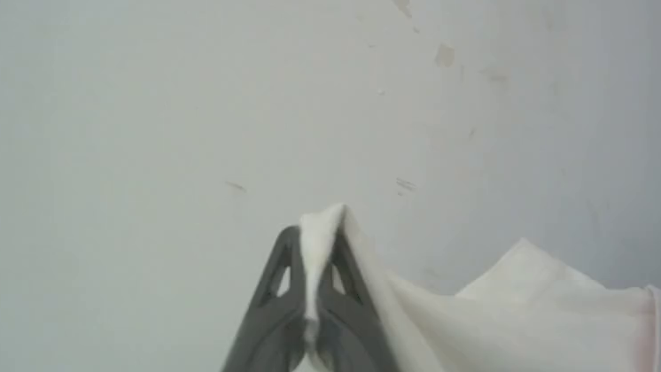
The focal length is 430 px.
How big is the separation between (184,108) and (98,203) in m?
0.083

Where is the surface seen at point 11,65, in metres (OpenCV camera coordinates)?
(-0.193, -0.073, 0.258)

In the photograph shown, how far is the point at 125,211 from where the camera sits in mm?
282

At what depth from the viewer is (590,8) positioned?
372 millimetres

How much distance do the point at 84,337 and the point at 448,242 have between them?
277mm

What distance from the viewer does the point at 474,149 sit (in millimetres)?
350

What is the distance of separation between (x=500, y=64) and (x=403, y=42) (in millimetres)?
85

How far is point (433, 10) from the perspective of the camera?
33.0 cm

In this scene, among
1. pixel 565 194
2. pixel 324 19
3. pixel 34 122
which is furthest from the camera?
pixel 565 194

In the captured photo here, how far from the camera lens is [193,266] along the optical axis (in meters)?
0.299

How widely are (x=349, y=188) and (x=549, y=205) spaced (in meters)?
0.184

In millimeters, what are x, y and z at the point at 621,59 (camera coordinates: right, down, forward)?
(258, -112, 386)

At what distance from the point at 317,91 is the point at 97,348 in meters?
0.233

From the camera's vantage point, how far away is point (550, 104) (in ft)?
1.204

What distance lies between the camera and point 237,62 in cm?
29.2

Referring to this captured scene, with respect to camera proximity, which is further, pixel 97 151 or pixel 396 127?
pixel 396 127

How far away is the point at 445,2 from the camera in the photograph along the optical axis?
1.091ft

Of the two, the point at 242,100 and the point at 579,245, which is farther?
the point at 579,245

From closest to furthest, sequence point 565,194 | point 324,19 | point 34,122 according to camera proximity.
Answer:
point 34,122 < point 324,19 < point 565,194

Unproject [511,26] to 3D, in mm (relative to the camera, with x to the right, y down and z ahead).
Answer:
(144, -127, 350)

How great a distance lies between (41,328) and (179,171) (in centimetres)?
13.7

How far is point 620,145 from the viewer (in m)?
0.394

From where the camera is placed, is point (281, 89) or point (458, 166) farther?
point (458, 166)
